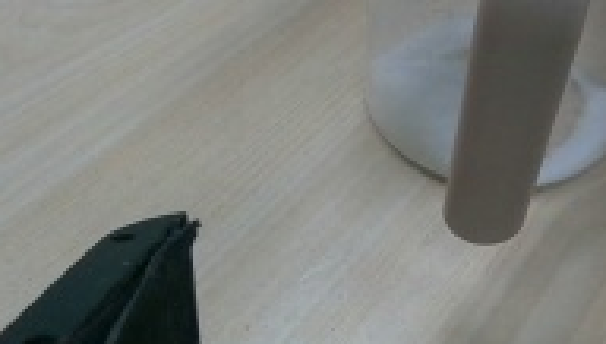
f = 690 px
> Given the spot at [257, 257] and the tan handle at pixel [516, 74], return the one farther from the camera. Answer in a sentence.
Looking at the spot at [257, 257] and the tan handle at pixel [516, 74], the one further back is the spot at [257, 257].
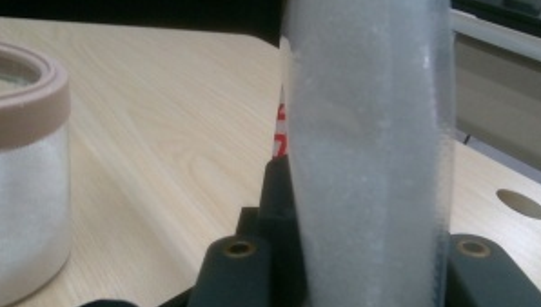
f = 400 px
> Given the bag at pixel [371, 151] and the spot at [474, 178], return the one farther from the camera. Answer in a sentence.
Looking at the bag at pixel [371, 151] and the spot at [474, 178], the one further back is the spot at [474, 178].
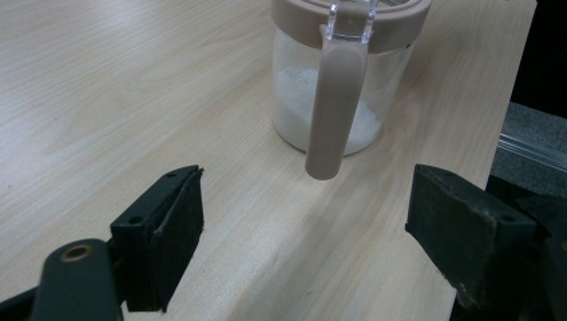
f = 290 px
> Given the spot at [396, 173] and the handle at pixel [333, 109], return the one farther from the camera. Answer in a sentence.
Looking at the spot at [396, 173] and the handle at pixel [333, 109], the one further back is the spot at [396, 173].
